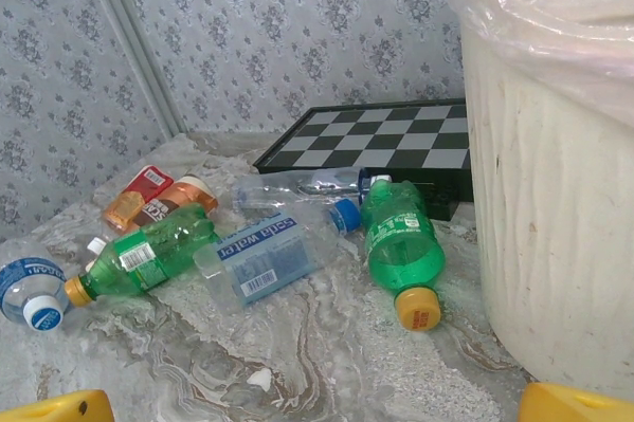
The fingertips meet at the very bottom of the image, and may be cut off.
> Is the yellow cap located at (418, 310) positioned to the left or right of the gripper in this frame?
right
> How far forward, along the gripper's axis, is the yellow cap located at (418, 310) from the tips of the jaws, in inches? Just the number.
6.8
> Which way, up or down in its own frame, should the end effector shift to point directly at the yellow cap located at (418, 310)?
down
